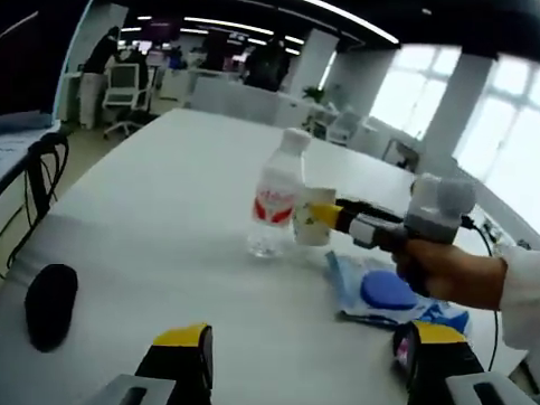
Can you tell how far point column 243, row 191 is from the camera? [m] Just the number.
0.479
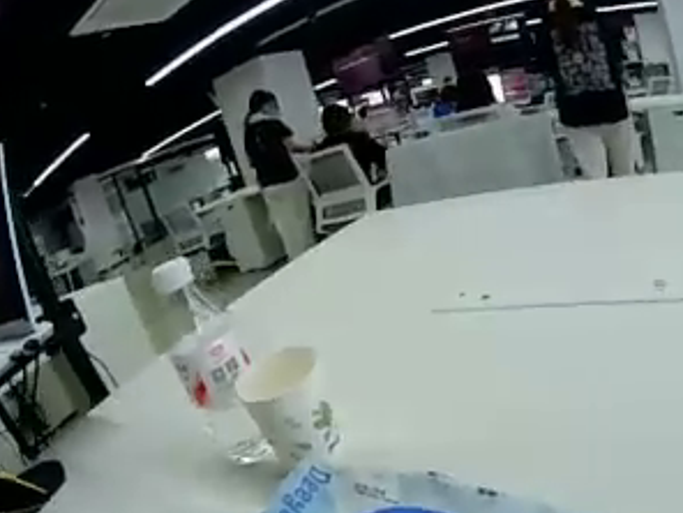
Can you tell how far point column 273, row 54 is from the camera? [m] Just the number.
5.396
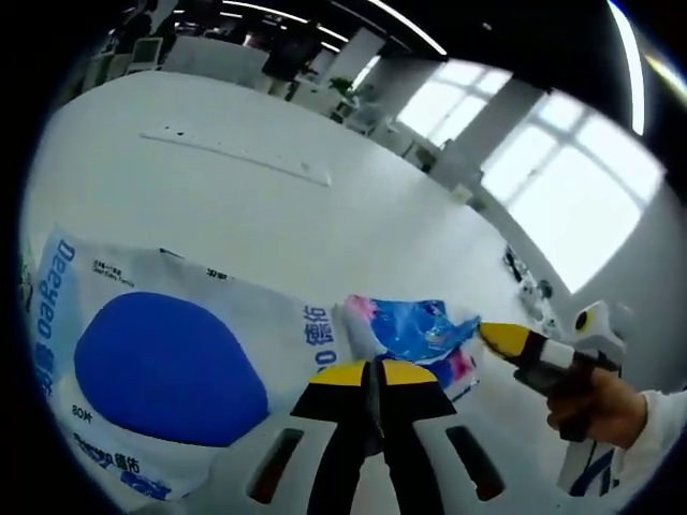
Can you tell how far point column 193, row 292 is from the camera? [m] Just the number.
0.098
